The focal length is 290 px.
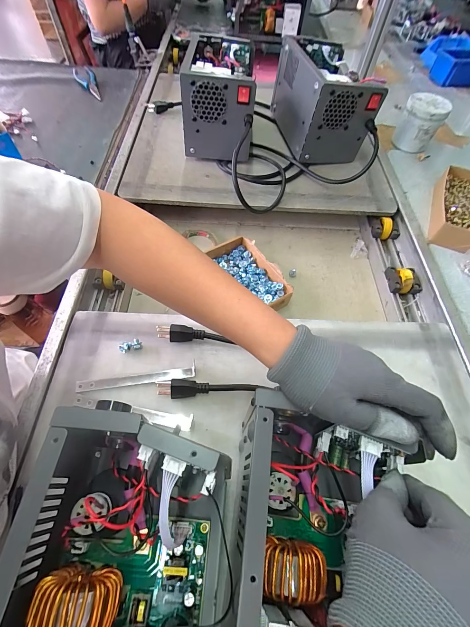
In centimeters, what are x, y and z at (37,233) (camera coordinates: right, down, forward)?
(-16.2, -6.6, 23.5)

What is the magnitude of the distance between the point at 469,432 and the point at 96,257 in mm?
519

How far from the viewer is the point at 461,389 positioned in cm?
42.0

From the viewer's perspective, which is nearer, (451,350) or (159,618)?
(159,618)

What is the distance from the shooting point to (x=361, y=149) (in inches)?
26.61

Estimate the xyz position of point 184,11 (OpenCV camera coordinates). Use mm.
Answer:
(-211, -1259, 1191)

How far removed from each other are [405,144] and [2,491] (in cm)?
100.0

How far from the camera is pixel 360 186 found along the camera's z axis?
2.126 feet

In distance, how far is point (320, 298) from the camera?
0.595 meters

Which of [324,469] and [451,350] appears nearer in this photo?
[324,469]

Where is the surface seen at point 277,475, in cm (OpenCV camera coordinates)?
(3.9, 14.8, 26.2)

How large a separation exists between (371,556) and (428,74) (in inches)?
54.84

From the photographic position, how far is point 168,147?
26.89 inches

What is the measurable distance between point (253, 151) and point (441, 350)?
58.6cm

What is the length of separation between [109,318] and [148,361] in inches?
3.83

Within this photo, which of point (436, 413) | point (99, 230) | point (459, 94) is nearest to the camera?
point (436, 413)

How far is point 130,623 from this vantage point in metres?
0.218

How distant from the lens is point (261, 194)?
62.4 cm

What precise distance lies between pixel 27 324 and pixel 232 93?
72.3 centimetres

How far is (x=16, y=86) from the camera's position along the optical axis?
0.796 meters

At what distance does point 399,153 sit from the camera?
2.418 feet

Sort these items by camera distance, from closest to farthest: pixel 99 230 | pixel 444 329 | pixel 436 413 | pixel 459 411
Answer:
1. pixel 436 413
2. pixel 99 230
3. pixel 459 411
4. pixel 444 329

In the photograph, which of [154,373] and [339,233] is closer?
[154,373]
